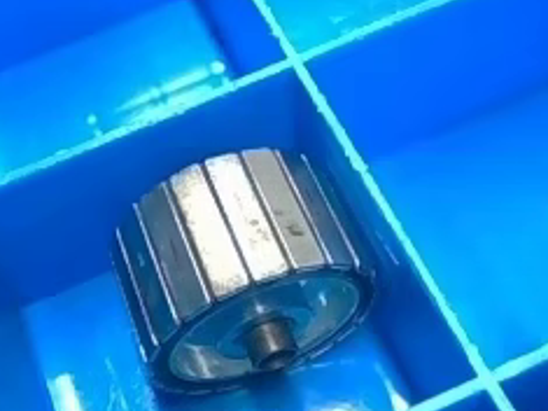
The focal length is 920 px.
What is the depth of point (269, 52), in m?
0.14
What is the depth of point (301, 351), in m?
0.14
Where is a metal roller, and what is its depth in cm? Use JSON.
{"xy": [243, 262], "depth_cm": 11.8}
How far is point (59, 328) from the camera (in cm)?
14.8
